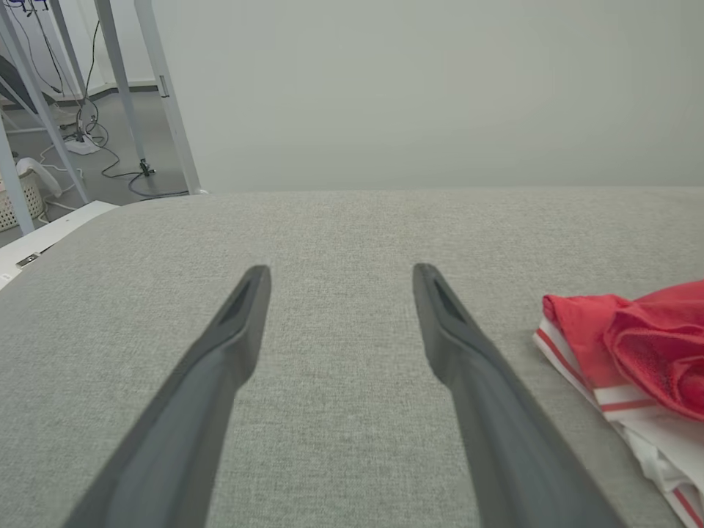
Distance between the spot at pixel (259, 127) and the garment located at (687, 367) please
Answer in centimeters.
57.2cm
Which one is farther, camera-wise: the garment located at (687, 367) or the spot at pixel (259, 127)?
the spot at pixel (259, 127)
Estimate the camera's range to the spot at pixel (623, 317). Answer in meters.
0.174m
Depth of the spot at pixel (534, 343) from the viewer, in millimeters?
216mm
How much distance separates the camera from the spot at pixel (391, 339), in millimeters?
219mm
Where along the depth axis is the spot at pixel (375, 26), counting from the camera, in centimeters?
47.2cm
